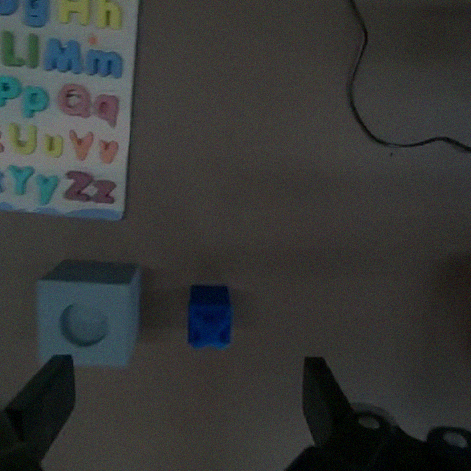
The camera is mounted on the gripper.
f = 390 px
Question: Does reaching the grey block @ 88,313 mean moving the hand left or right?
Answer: left

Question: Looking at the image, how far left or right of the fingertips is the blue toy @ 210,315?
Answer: right 0.3 centimetres

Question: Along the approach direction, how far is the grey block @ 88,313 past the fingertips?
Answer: 23.6 centimetres

